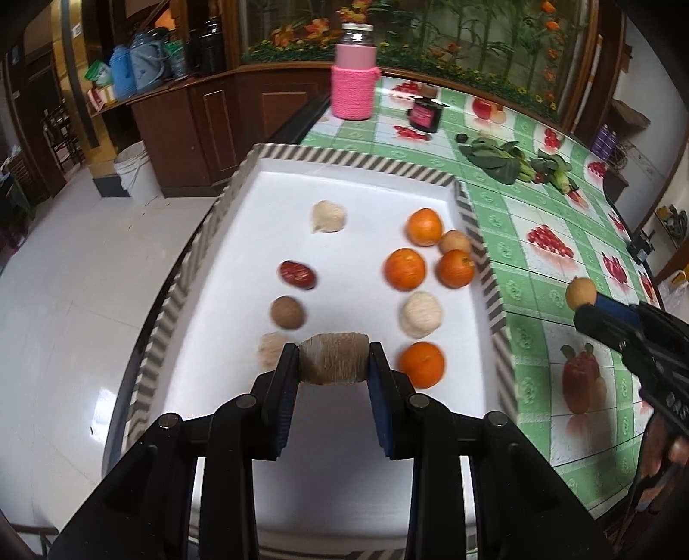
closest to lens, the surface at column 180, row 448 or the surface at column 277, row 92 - The surface at column 180, row 448
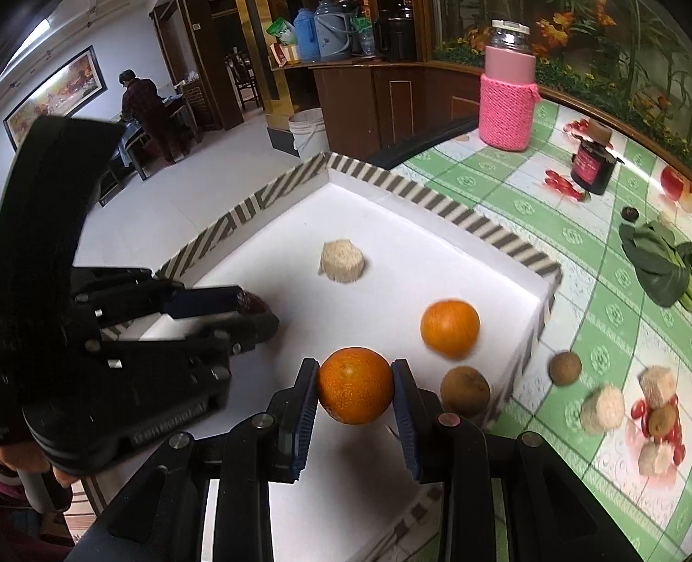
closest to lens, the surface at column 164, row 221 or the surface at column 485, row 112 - The surface at column 485, row 112
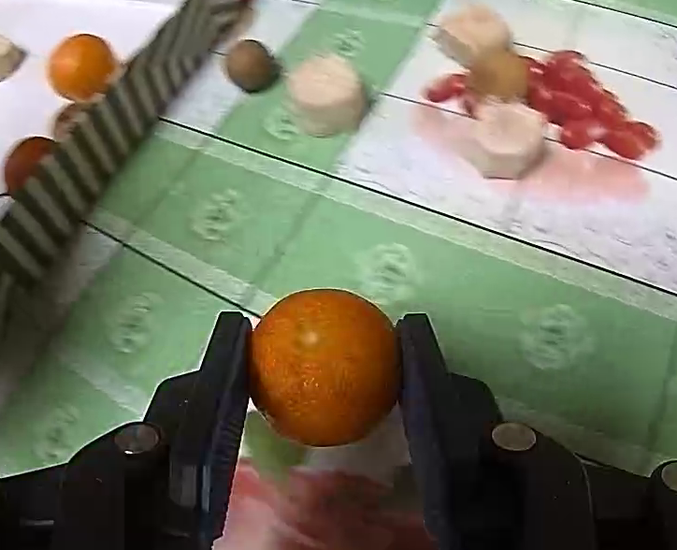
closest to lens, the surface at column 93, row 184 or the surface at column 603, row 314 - The surface at column 603, row 314
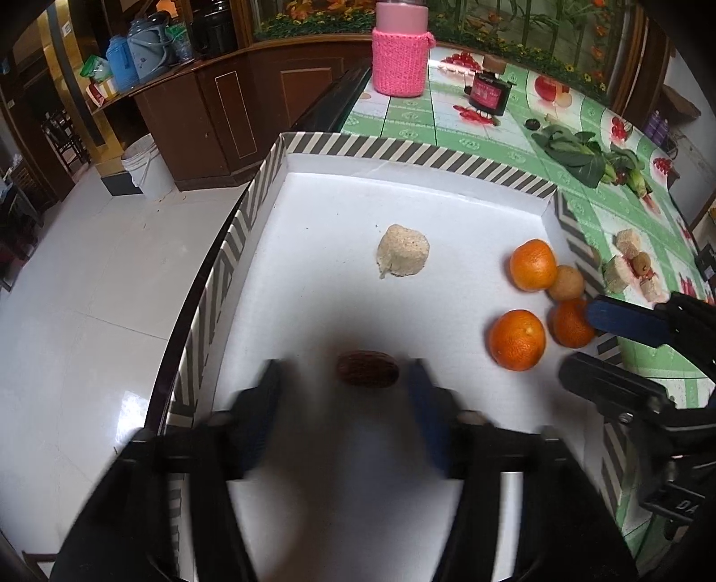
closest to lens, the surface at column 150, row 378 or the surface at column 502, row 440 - The surface at column 502, row 440
